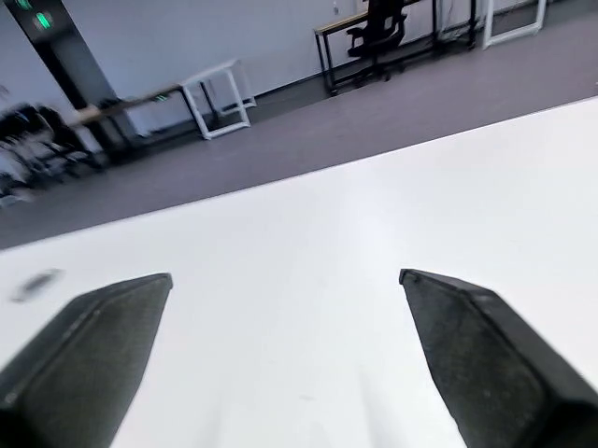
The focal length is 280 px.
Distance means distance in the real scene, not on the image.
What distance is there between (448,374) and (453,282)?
0.95 inches

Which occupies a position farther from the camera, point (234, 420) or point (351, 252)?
point (351, 252)

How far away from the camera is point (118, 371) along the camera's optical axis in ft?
0.228

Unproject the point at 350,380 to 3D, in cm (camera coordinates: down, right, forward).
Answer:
(8.6, 3.4, 18.0)

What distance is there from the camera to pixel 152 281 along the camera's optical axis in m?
0.090

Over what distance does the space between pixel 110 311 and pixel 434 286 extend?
0.086m

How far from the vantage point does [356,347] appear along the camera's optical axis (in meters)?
0.194

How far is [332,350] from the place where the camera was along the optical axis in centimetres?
19.9

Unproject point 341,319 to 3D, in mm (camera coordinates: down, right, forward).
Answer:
(58, 34, 216)

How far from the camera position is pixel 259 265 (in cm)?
29.8

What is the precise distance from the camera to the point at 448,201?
0.287m

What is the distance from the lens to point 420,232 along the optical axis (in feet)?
0.865

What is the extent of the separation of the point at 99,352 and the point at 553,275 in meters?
0.260

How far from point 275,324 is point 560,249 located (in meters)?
0.223

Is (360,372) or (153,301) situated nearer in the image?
(153,301)

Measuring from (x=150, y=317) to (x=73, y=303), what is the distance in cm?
2.3

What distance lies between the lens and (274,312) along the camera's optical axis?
244 mm

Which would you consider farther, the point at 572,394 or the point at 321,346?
the point at 321,346

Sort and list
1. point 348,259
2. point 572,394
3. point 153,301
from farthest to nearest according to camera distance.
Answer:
1. point 348,259
2. point 153,301
3. point 572,394

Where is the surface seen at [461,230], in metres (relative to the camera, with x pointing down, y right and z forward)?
(-0.012, 0.146, 0.252)

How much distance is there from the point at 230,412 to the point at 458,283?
6.81 inches

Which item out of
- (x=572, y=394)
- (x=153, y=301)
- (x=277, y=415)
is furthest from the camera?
(x=277, y=415)

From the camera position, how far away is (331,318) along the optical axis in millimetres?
219
